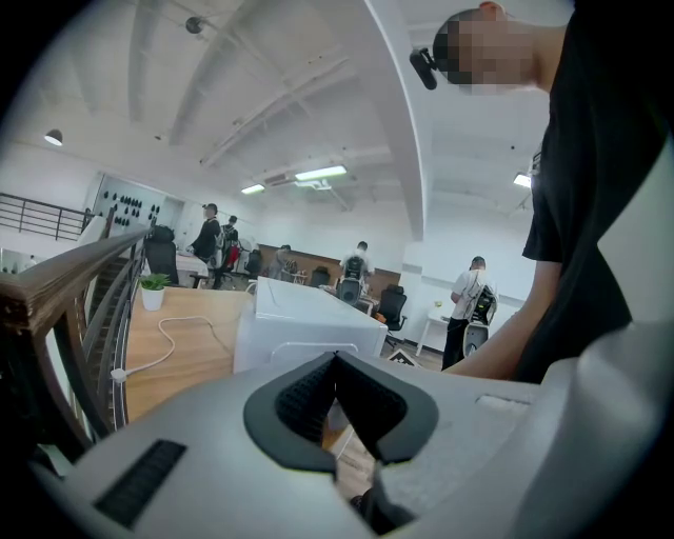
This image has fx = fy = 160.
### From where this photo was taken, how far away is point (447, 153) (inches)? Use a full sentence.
The range from the camera to point (447, 153) is 74 in.

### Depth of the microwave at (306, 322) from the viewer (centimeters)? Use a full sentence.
The microwave at (306, 322) has a depth from the camera of 28 cm.

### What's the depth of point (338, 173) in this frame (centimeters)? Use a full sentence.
In camera coordinates, point (338, 173) has a depth of 259 cm.

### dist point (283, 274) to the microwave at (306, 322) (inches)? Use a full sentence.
Measured point to point, point (283, 274) and the microwave at (306, 322) are 165 in apart.

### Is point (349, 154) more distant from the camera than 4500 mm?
No.

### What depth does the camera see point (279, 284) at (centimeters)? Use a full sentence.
Point (279, 284) sits 60 cm from the camera.

